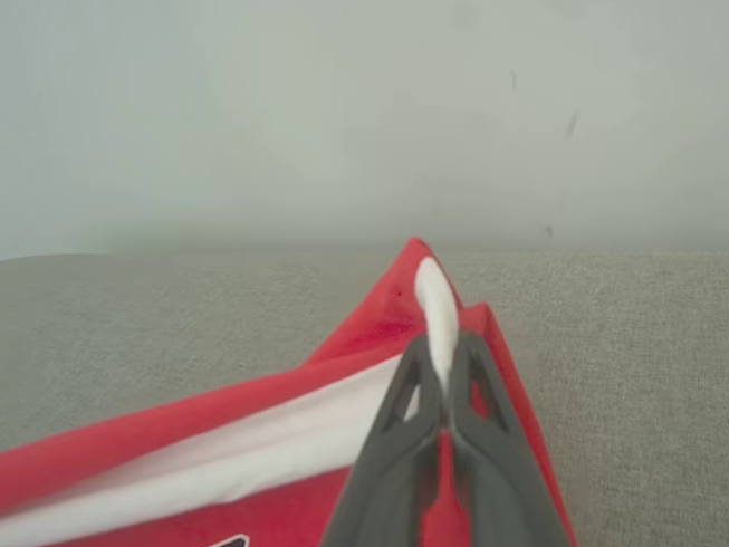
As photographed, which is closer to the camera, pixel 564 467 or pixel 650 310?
pixel 564 467

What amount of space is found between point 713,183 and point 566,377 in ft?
0.762

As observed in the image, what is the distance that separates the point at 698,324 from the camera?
20.1 cm

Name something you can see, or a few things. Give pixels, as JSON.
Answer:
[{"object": "white hem", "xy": [434, 309]}]

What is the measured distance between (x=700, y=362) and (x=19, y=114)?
58.8 cm

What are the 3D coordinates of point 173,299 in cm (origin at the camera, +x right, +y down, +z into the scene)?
(-11.4, 1.7, 36.0)

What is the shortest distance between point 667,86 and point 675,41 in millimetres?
26

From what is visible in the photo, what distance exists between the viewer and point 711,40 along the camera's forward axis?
0.294 metres

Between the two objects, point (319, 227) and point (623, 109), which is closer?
point (623, 109)

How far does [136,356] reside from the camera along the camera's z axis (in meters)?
0.322

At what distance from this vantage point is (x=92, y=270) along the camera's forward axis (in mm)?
438

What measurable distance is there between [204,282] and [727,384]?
29.7 cm

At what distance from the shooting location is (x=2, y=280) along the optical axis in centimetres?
48.7

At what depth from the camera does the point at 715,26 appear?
289 mm

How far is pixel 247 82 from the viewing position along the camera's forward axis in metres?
0.439

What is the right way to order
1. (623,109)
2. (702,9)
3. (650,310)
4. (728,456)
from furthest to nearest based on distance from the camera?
(623,109) > (702,9) > (650,310) > (728,456)

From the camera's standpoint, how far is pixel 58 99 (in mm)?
525

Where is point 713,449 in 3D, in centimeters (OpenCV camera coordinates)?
(11.3, 5.7, 15.9)
